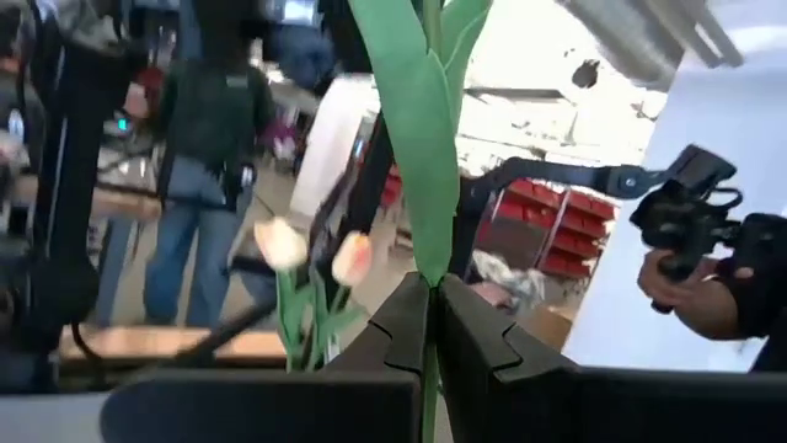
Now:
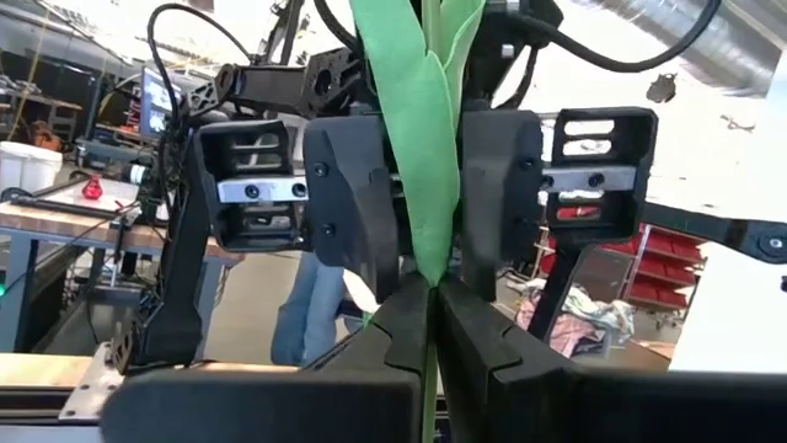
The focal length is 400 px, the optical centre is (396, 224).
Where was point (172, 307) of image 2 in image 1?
[63, 263]
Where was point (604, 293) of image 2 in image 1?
[521, 262]
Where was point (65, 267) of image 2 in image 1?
out of view
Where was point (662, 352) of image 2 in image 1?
[566, 316]
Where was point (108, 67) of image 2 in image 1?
out of view
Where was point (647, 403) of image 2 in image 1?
on the gripper
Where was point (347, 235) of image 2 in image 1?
moved
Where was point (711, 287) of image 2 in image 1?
[611, 259]
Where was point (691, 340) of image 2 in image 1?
[591, 306]
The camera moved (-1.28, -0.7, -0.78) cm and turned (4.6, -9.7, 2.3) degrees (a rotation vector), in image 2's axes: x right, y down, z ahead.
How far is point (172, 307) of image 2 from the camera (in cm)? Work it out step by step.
Same point in image 1: (63, 263)
Lens distortion: small
Corrected for the turn = (63, 263) rotated by (-4.6, 9.7, -2.3) degrees = (164, 300)
Shift in x = 164 - 172 = -8 px, too small to triangulate
Depth by eye ≈ 48.5 cm
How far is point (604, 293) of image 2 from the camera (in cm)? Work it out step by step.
Same point in image 1: (521, 262)
Lens distortion: small
Corrected for the turn = (521, 262) rotated by (-4.6, 9.7, -2.3) degrees = (604, 292)
Shift in y = 292 - 293 = -1 px, too small to triangulate
Depth by eye ≈ 332.6 cm
